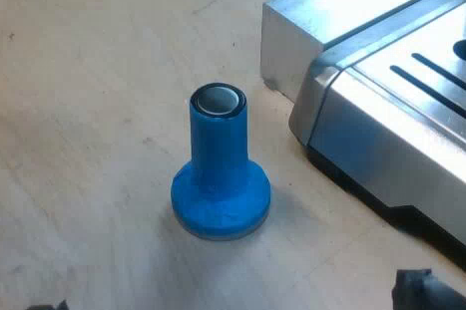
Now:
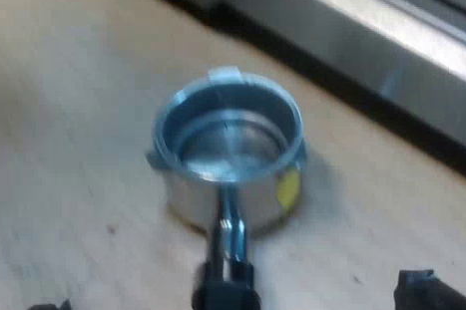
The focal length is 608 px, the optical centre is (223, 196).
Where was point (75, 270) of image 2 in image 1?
out of view
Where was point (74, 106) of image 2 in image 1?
[240, 301]
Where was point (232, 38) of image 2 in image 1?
[411, 239]
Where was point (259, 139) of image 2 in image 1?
out of view
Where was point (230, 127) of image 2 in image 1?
out of view
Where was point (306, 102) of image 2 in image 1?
out of view
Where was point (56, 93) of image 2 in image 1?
[221, 282]
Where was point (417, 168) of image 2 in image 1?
out of view
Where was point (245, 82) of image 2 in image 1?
out of view
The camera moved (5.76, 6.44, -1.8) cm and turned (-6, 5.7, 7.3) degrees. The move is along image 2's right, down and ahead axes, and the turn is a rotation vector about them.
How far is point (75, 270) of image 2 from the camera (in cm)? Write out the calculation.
In image 1: out of view, so can't triangulate
Depth ≈ 25.1 cm
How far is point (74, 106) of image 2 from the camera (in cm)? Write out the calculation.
In image 1: (240, 301)
Lens distortion: small
Corrected for the turn = (240, 301) rotated by (6, -5.7, -7.3) degrees = (189, 237)
Shift in y = 237 − 106 = 131 px
Pixels from centre = 237 − 196 = 41 px
Depth = (focal length × move down − pixels from centre × move ahead) ÷ shift = (608 × 6.44 − 41 × (-1.8)) ÷ 131 = (3915.52 − (-73.8)) ÷ 131 = 3989.32 ÷ 131 = 30.5 cm
